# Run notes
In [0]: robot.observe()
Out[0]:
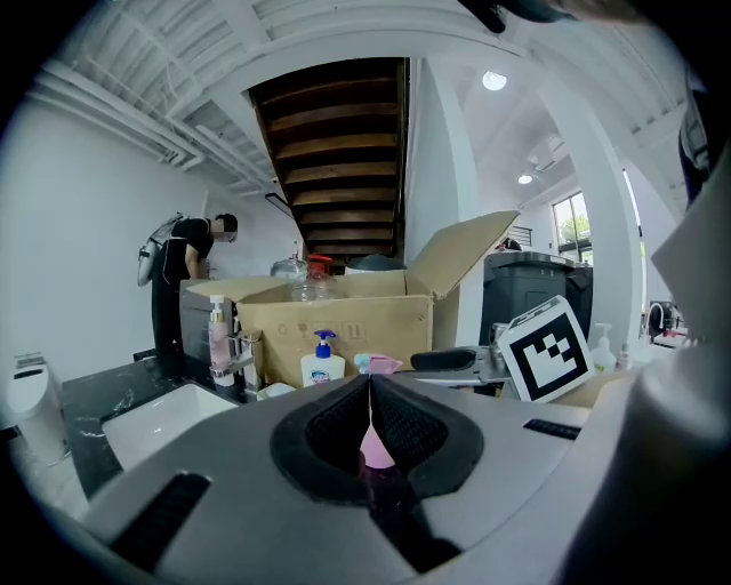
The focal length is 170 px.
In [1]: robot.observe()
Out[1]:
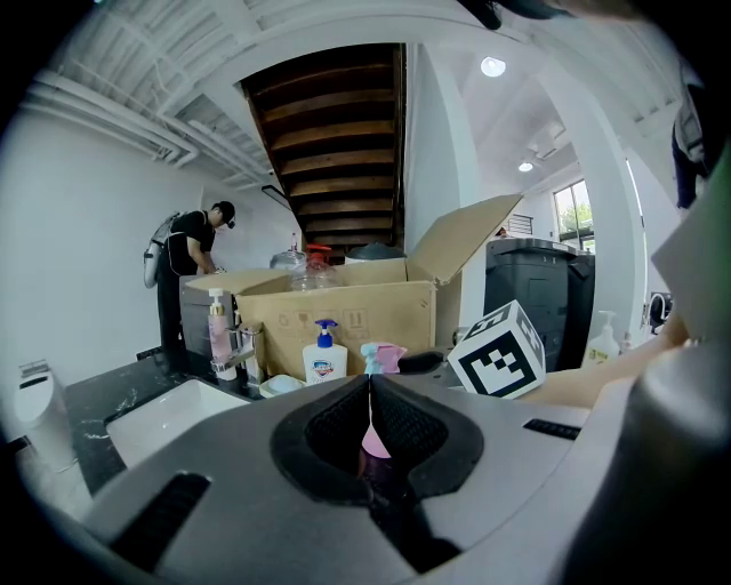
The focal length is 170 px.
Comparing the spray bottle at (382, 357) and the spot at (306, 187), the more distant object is the spot at (306, 187).
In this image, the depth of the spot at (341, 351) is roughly 33.8 centimeters.
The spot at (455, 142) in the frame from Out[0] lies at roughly 54.9 centimeters from the camera.
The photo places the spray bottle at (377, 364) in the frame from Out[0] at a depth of 22.4 centimeters.
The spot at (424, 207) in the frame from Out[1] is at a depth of 114.1 centimeters.
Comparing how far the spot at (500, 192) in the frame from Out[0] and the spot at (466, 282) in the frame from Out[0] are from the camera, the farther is the spot at (500, 192) in the frame from Out[0].
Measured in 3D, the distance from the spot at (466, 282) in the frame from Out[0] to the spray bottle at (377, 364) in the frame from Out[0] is 49.5 centimeters.
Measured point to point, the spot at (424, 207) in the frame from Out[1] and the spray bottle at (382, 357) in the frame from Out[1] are 121.6 centimeters apart.
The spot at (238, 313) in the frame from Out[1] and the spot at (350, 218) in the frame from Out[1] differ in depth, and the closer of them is the spot at (238, 313) in the frame from Out[1].
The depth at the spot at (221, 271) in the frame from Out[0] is 217.4 centimeters.
